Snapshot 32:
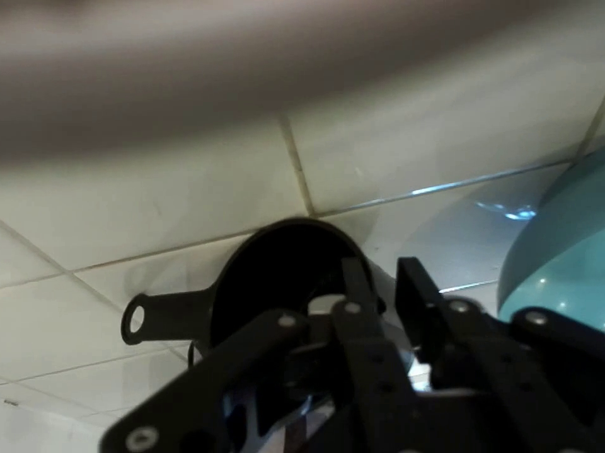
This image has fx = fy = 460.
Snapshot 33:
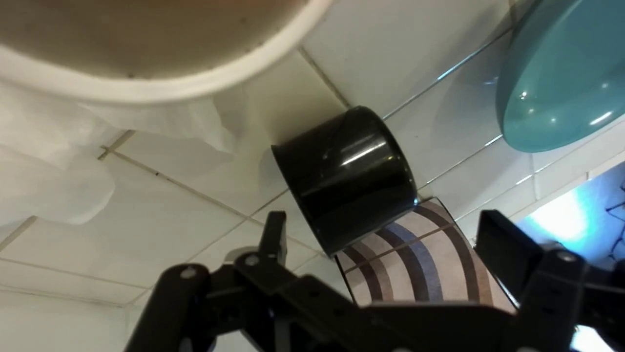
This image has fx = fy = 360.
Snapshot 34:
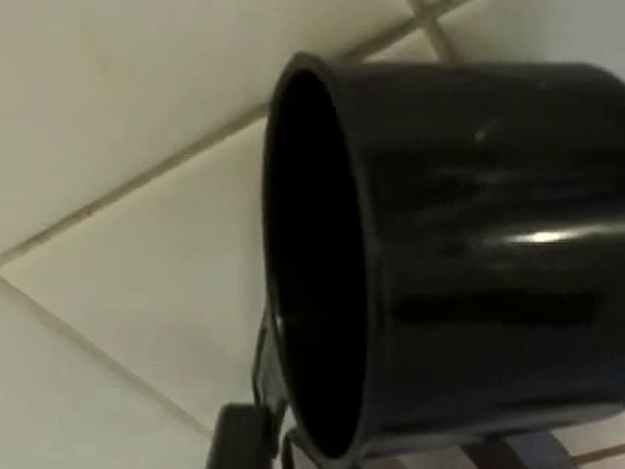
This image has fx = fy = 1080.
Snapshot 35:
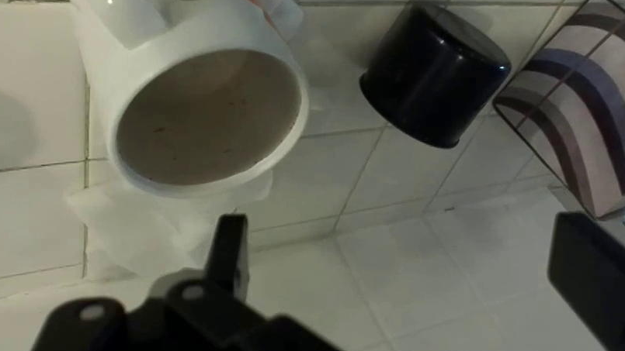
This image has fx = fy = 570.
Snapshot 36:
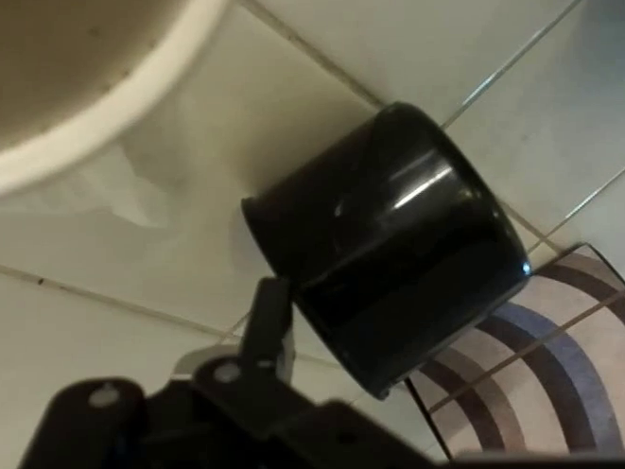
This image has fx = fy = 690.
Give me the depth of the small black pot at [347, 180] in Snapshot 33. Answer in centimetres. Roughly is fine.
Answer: 18
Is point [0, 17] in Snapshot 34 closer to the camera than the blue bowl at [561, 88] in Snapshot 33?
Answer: Yes.
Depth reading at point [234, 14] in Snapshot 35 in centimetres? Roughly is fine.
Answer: 21
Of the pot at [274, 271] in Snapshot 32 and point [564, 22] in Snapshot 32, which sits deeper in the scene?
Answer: pot at [274, 271] in Snapshot 32
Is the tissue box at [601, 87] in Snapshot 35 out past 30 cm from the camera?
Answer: Yes.
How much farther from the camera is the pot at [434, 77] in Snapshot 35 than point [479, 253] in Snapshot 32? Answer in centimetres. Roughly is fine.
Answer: 8
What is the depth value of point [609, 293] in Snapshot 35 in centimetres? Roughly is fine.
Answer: 13
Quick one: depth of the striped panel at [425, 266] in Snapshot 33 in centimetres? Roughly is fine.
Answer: 31
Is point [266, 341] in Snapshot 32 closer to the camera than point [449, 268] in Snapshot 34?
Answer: Yes.
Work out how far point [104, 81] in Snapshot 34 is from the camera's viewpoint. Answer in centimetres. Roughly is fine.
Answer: 21
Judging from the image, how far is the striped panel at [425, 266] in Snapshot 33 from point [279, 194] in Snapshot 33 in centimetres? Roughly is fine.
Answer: 14
